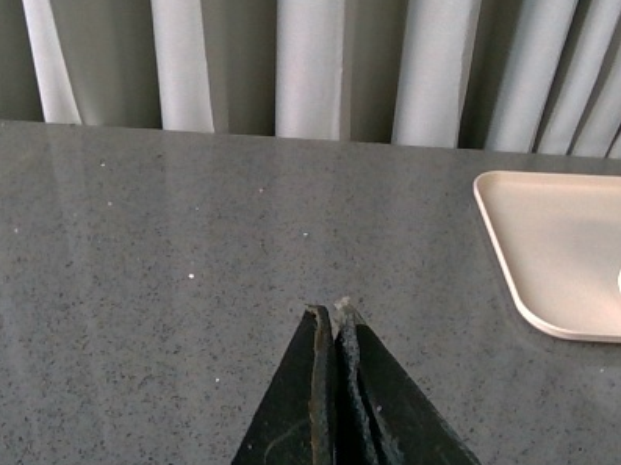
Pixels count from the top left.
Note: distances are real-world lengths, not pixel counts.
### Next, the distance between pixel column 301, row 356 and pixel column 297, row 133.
About 24 inches

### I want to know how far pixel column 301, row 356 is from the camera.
About 3 inches

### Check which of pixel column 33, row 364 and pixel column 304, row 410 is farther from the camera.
Pixel column 33, row 364

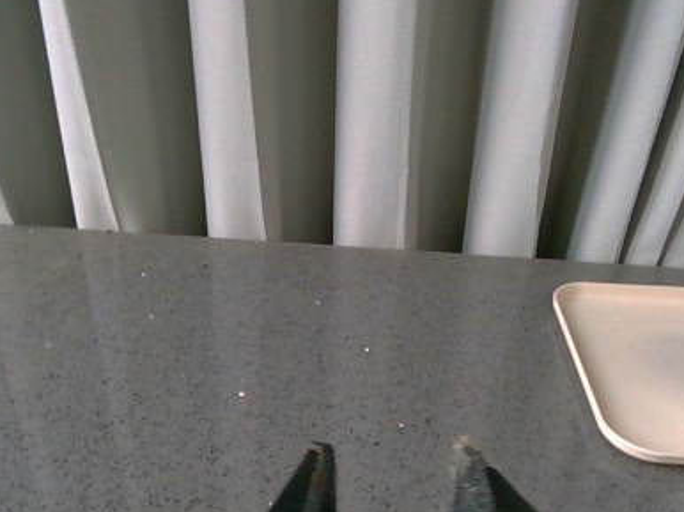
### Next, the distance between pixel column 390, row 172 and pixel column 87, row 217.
About 12 inches

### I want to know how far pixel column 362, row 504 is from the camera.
About 16 inches

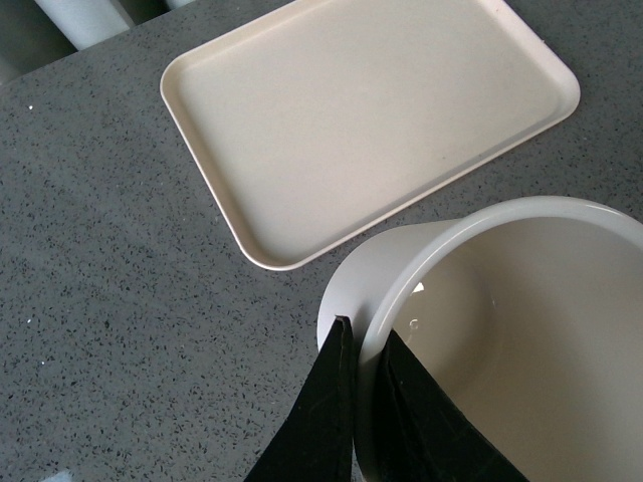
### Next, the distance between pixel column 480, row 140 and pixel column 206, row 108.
About 9 inches

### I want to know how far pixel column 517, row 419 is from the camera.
About 5 inches

